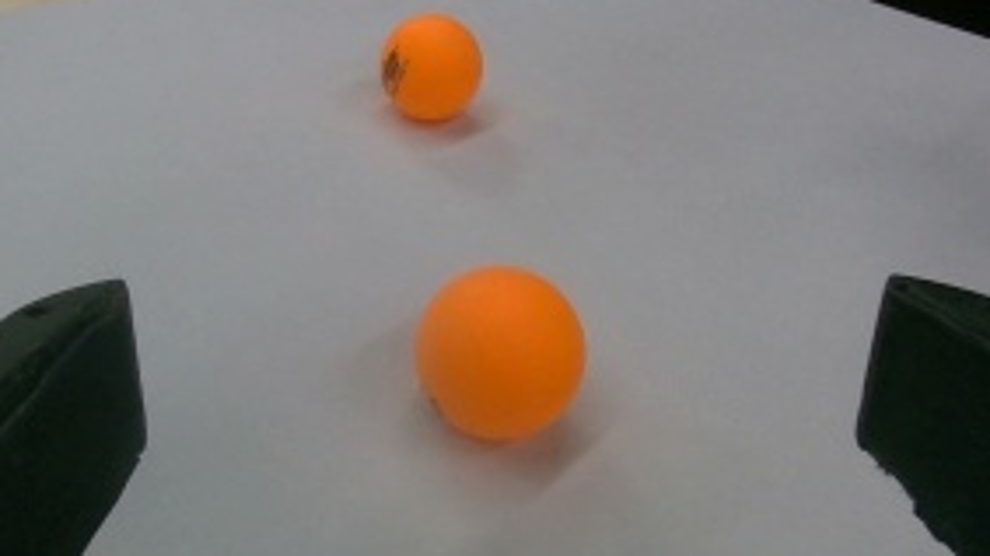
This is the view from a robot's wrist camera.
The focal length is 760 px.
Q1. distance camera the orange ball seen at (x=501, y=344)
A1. 6.4 inches

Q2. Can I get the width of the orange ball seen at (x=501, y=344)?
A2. 1.5 inches

